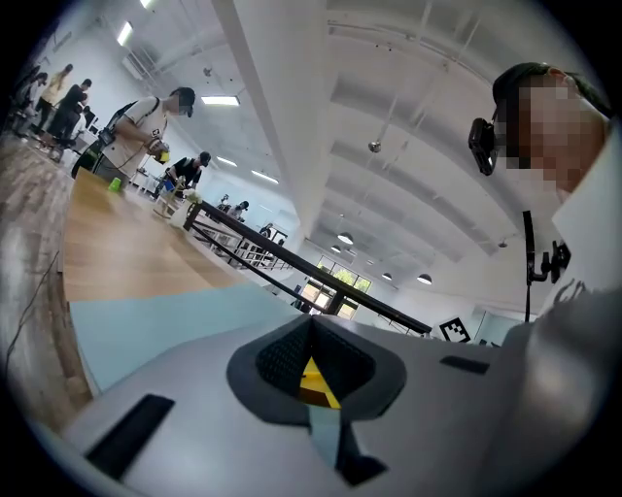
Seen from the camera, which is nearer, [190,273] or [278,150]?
[190,273]

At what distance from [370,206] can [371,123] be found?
269.3 cm

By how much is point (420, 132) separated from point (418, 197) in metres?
1.681

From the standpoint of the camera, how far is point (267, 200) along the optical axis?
5166 mm

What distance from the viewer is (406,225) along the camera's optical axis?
14.044ft

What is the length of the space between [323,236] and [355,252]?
1.612 m

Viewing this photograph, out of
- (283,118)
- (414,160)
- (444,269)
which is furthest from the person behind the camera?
(444,269)

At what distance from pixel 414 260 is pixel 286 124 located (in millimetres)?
6682

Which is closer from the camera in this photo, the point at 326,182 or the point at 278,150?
the point at 278,150

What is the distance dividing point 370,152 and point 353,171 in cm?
86.7

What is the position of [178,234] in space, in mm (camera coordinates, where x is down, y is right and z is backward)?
(-72, -836, -753)

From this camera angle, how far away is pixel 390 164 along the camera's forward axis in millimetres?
2846

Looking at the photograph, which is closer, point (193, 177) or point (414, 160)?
point (193, 177)

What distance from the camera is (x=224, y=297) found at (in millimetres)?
486

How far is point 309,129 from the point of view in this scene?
2.077 m

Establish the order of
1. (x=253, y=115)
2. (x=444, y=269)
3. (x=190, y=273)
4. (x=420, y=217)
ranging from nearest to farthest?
(x=190, y=273) → (x=253, y=115) → (x=420, y=217) → (x=444, y=269)

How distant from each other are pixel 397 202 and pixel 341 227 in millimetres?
2817

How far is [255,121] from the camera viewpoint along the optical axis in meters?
3.002

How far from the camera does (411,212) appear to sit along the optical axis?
3.729m

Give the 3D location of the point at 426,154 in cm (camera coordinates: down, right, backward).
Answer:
(-173.5, 220.9, -210.3)

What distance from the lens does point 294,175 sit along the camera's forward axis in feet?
8.825

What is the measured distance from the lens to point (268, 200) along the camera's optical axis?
5.154m

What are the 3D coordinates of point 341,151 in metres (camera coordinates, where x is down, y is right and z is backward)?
(-2.275, 0.765, -3.171)
